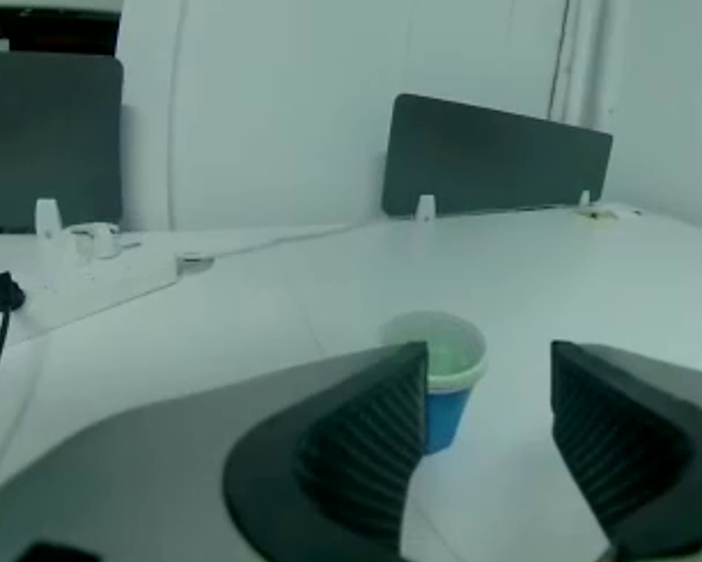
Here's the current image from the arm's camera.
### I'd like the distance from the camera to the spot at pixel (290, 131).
656 millimetres

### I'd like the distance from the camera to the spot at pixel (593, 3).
621 millimetres

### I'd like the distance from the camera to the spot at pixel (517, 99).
799 millimetres

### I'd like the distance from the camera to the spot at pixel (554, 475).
215 millimetres

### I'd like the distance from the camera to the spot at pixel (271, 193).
702 millimetres

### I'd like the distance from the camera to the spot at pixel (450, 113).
608 millimetres

